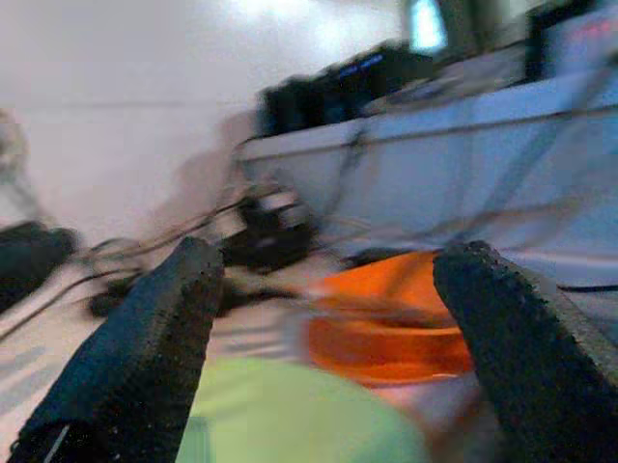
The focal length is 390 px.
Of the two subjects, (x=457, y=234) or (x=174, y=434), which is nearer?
(x=174, y=434)

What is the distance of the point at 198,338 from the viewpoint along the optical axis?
8.1cm

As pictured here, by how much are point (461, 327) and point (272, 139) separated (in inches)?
27.74

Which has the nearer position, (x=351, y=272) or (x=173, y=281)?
(x=173, y=281)

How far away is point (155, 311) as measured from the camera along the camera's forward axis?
6.7cm

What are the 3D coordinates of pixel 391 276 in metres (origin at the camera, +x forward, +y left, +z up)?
(0.447, -0.098, -0.058)

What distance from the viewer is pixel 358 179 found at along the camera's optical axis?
0.625 meters

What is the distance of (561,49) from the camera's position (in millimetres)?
436

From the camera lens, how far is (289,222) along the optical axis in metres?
0.686

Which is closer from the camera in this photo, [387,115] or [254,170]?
[387,115]

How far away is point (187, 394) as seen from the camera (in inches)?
2.93

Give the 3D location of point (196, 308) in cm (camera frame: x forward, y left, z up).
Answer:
(8.0, 2.3, -1.7)

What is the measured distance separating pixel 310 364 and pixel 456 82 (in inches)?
14.19

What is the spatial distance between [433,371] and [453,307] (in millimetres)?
253

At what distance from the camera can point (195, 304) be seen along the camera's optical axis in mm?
80

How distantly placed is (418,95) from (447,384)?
0.327 m

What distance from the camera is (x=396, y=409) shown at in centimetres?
27.1
